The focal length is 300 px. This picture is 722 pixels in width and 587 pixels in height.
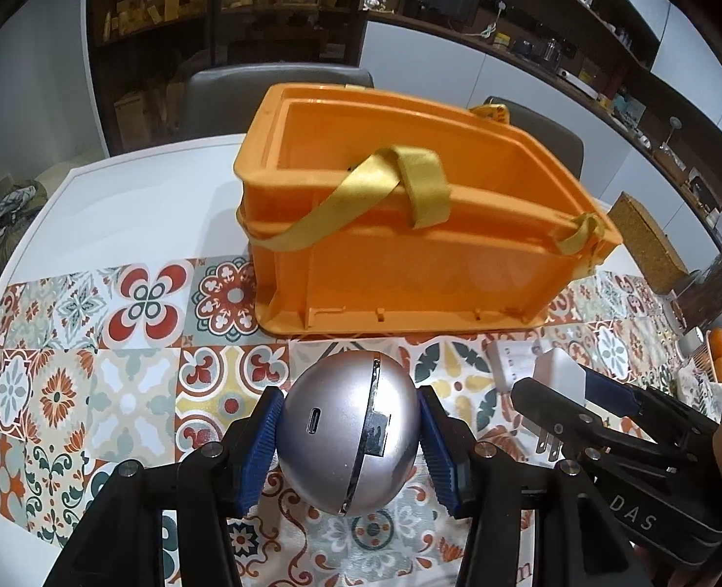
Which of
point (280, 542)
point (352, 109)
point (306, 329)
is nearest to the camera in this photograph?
point (280, 542)

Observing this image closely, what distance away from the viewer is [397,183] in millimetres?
132

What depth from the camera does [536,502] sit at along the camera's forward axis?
60mm

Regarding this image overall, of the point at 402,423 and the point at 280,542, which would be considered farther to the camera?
the point at 280,542

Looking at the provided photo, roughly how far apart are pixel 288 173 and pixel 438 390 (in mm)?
196

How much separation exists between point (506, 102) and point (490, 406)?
24.34 inches

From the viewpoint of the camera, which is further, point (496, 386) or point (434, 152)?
point (434, 152)

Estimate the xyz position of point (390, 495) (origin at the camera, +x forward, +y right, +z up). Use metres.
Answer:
(0.091, 0.012, -0.073)

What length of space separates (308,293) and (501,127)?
284 mm

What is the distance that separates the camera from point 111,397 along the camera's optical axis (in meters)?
0.171

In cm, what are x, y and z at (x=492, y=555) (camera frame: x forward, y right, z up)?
(3.9, 2.8, -5.2)

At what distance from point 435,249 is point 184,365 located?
0.670 ft

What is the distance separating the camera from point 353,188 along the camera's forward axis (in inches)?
5.01

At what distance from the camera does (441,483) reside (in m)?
0.075

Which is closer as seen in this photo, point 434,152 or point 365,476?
point 365,476

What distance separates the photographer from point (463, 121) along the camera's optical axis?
27.2 centimetres

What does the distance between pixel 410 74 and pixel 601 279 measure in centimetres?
75.1

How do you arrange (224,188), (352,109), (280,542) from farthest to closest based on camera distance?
(224,188) > (352,109) > (280,542)

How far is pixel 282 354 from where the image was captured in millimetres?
227

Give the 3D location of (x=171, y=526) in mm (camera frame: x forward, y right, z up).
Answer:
(129, -131, -158)

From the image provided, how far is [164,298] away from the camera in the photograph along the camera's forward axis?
0.235 meters

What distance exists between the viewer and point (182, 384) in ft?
0.638

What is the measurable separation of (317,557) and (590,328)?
40.4 cm
